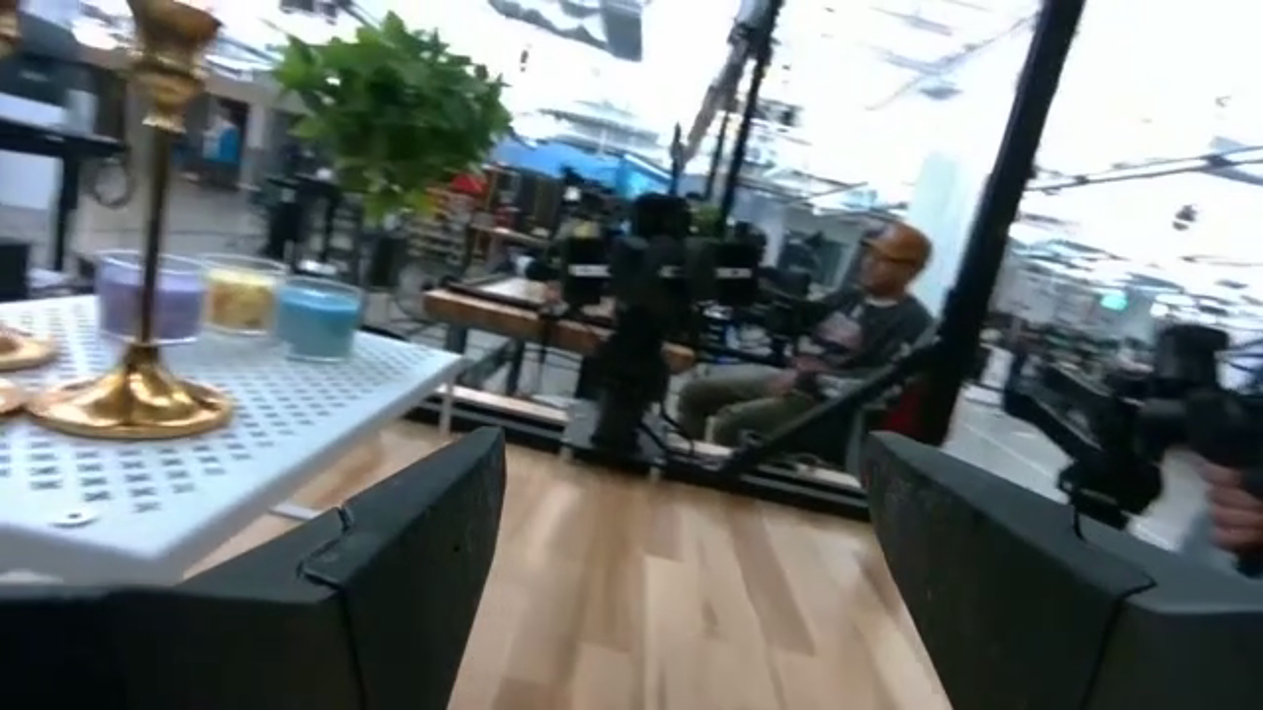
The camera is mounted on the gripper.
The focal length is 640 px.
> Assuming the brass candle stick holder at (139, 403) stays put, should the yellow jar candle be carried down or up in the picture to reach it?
Down
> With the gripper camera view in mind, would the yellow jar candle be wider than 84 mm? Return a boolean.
False
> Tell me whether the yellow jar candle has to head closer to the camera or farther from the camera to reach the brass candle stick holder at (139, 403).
Closer
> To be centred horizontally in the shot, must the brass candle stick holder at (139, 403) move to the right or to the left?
Right
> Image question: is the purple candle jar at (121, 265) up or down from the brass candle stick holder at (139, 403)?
Up
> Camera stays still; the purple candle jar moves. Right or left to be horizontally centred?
Right
